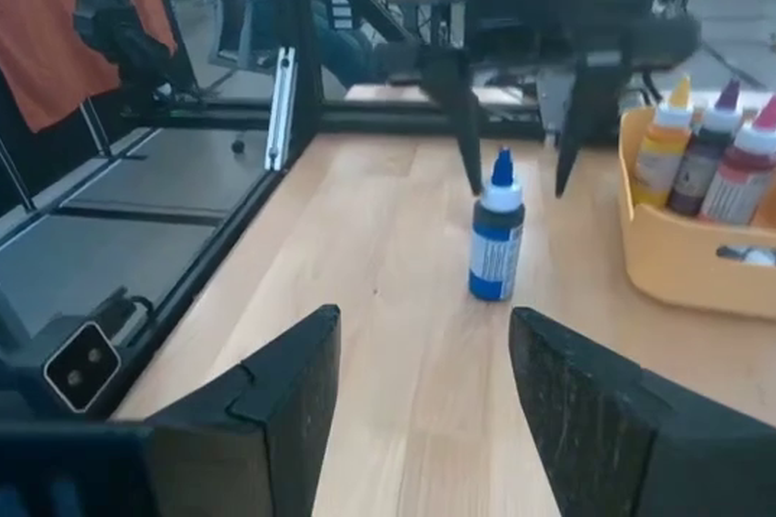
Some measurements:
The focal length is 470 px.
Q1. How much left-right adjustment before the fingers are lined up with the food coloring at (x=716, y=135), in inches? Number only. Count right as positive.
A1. 9.8

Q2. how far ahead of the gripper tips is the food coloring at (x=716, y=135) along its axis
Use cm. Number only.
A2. 28.2

